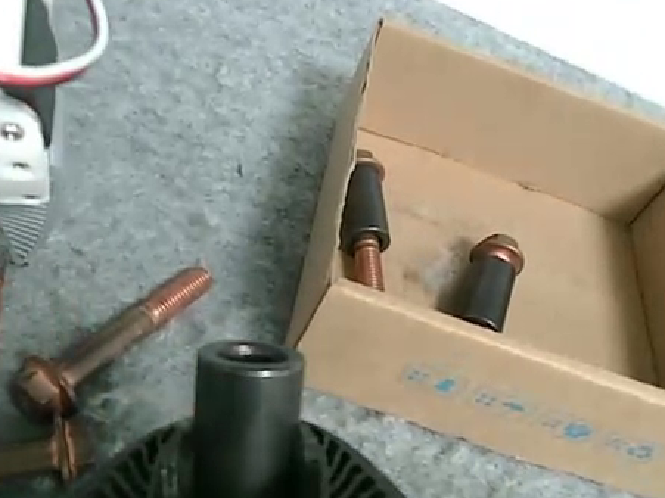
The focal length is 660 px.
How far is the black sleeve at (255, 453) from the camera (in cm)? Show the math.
Actual size ~ 1.8 cm
Endpoints: (193, 450), (296, 456)
Size in the image = sqrt((296 - 193)**2 + (456 - 450)**2) = 103 px
Depth = focal length * actual size / size in the image = 660 * 1.8 / 103 = 11.5 cm
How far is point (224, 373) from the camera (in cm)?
11.0
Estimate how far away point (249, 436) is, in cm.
11.2
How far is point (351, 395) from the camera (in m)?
0.213
